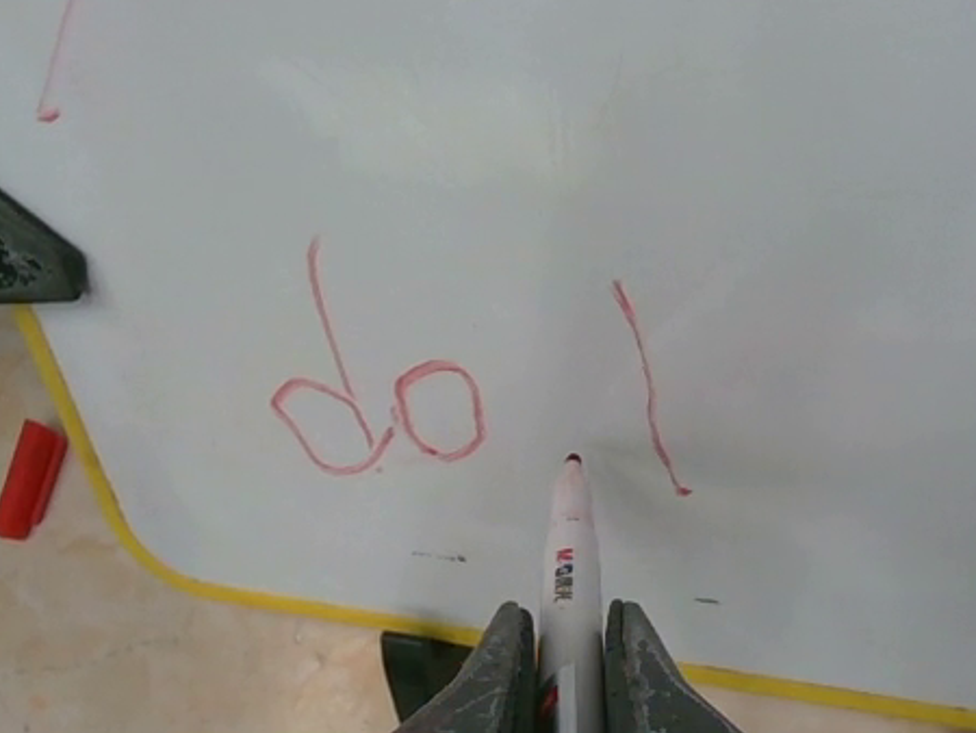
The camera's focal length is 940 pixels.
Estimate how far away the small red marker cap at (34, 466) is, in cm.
32.1
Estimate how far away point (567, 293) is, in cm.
19.2
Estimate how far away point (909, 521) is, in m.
0.202
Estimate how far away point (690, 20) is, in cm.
15.5
